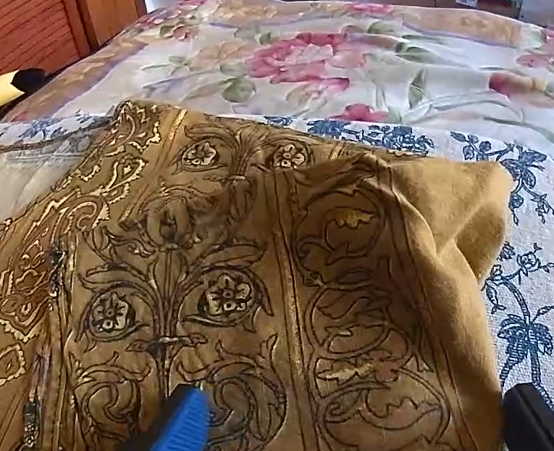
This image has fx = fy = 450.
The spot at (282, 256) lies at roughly 0.128 m from the camera.
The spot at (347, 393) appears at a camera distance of 0.098 m.
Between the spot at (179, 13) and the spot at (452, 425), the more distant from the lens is the spot at (179, 13).
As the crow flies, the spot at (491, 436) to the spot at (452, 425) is 0.010 m.
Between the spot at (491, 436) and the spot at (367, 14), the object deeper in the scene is the spot at (367, 14).
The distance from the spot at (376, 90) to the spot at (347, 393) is 0.701 m.
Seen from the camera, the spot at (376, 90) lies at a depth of 0.727 m.
